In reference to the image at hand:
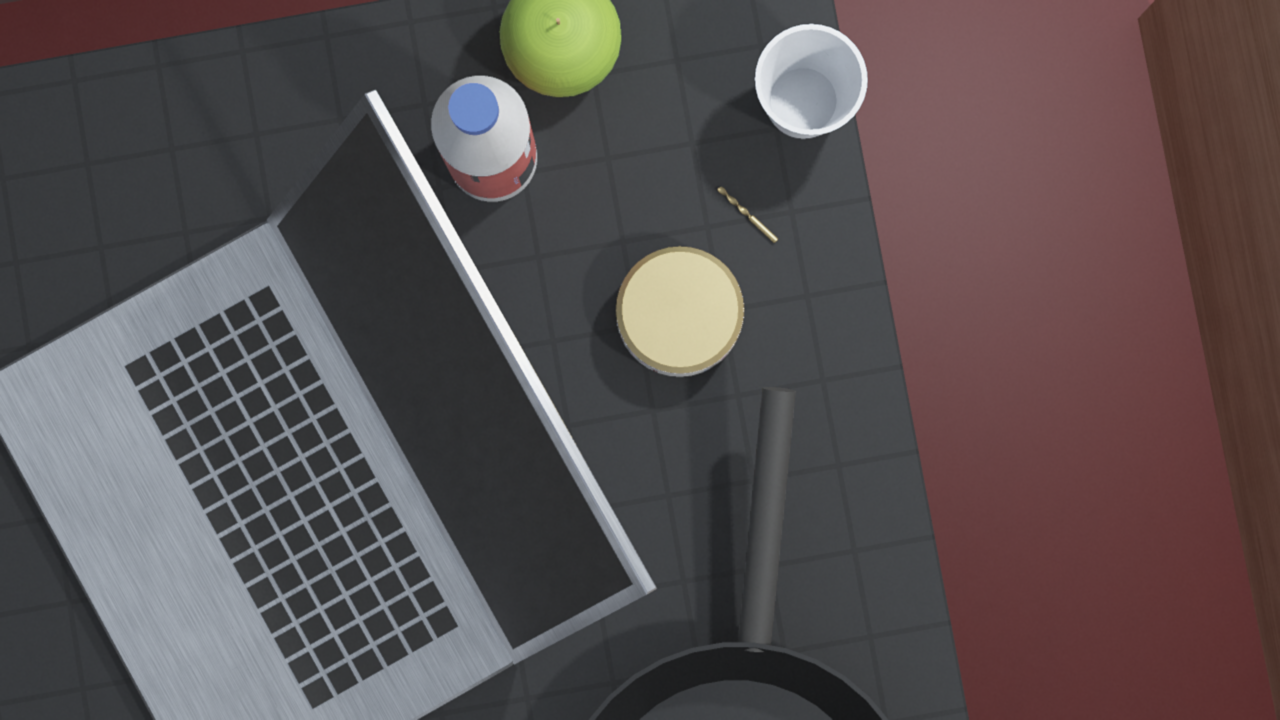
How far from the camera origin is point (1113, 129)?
219.7 cm

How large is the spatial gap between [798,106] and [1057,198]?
67.0cm

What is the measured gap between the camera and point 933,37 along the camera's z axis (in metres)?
2.20

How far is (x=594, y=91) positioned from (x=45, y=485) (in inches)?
17.96

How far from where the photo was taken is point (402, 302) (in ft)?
4.80

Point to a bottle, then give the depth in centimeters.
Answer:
(485, 138), 143.1 centimeters

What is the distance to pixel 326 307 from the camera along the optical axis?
5.094 ft

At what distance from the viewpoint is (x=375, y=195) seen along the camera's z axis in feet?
4.70

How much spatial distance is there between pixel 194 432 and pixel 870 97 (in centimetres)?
87.6

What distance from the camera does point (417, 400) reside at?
1.50 meters

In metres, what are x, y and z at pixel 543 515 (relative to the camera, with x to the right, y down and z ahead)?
(-0.059, 0.096, 1.429)

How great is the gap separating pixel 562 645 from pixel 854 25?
2.826 ft

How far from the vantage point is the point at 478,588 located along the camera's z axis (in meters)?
1.54

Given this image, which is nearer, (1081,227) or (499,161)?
(499,161)

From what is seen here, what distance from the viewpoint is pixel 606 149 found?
1.59 meters

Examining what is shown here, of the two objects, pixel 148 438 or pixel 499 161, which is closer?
pixel 499 161

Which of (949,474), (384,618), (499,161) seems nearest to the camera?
(499,161)

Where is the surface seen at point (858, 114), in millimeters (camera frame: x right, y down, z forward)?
(207, -233, 2198)
